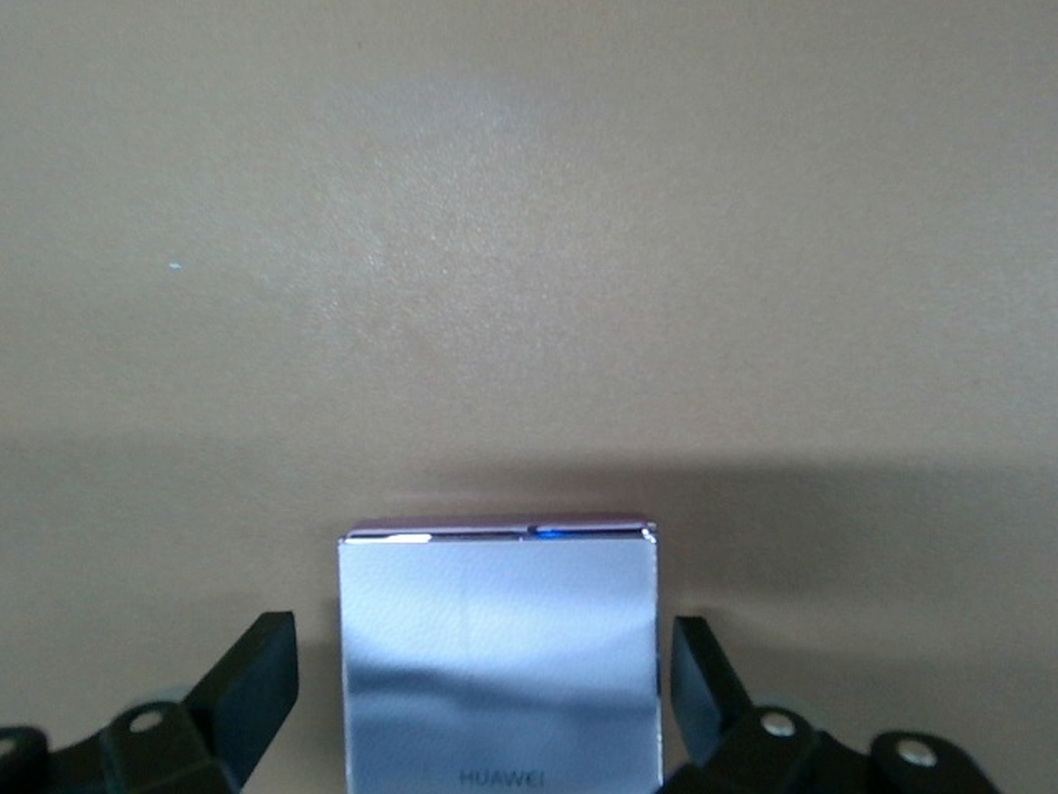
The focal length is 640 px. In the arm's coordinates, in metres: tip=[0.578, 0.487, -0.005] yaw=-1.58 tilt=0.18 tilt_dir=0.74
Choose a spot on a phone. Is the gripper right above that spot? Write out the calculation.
Phone: pixel (496, 662)
Going straight down, the gripper lands at: (491, 632)
Offset right in the picture ≈ 0.003 m
Offset up in the picture ≈ -0.004 m
Picture right, in the arm's axes = (cos(yaw), sin(yaw)) = (cos(-1.58), sin(-1.58)) = (-0.009, -1.000)
Picture up, in the arm's axes = (-sin(yaw), cos(yaw)) = (1.000, -0.009)
Move = offset right · picture right + offset up · picture up = 0.003 · (-0.009, -1.000) + (-0.004) · (1.000, -0.009) = (-0.004, -0.003) m
New position = tip + move = (0.578, 0.487) + (-0.004, -0.003) = (0.574, 0.484) m
Distance to move = √((-0.004)² + (-0.003)²) = 0.005 m
Lined up (within 0.02 m)? 0.005 < 0.02, so yes
